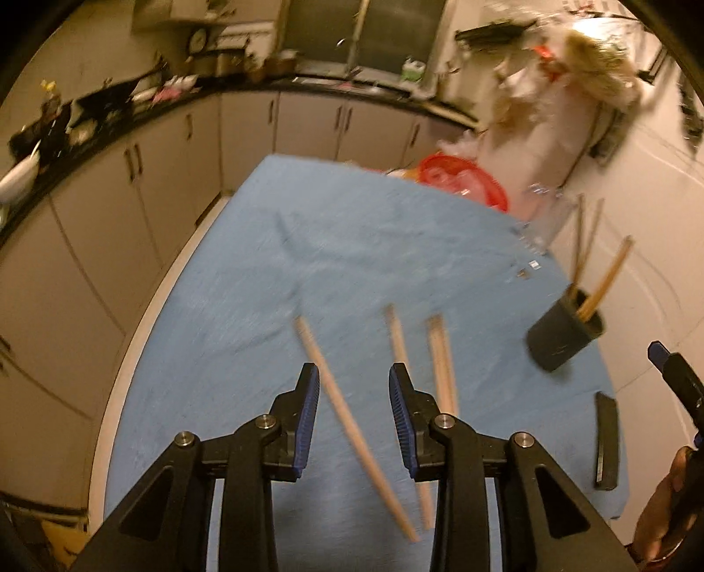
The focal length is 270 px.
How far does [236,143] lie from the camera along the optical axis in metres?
1.298

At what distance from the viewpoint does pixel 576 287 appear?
9.62 inches

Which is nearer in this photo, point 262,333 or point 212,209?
point 262,333

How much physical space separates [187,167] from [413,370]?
54.59 inches

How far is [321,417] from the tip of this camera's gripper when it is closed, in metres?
0.107

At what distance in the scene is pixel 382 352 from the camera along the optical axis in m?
0.266

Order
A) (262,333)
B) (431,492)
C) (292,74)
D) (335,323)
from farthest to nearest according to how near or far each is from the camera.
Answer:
(292,74) > (335,323) > (262,333) > (431,492)

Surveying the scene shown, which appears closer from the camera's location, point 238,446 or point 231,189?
point 238,446

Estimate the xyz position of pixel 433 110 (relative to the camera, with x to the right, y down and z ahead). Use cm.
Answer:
(43.4, -100.7, 110.7)

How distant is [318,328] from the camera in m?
0.269

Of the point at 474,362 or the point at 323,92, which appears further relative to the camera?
the point at 323,92

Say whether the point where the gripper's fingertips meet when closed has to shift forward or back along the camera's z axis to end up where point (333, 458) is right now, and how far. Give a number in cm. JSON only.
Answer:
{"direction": "forward", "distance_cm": 6.1}

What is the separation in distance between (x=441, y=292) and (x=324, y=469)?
0.831 feet

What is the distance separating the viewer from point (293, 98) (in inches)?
43.44

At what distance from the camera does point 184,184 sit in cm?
107.2

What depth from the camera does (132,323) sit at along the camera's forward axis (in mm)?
872

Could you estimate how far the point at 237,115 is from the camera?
115.2 cm

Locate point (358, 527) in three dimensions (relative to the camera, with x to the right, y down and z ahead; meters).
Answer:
(0.006, 0.175, 0.156)

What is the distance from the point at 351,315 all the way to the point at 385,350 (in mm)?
52

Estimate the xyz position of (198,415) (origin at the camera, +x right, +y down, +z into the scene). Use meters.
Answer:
(-0.127, 0.095, 0.186)

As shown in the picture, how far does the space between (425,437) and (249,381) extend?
184 millimetres

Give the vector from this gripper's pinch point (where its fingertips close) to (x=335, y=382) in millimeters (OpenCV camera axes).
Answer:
(-14, 37, 106)

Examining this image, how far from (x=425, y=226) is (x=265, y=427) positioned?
1.399 ft

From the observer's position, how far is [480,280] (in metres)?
0.376

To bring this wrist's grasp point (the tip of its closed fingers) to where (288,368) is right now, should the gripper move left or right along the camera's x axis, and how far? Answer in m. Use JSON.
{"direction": "left", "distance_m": 0.056}

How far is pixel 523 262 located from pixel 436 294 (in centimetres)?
26.7

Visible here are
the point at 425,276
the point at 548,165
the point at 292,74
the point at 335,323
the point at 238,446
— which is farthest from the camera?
the point at 292,74
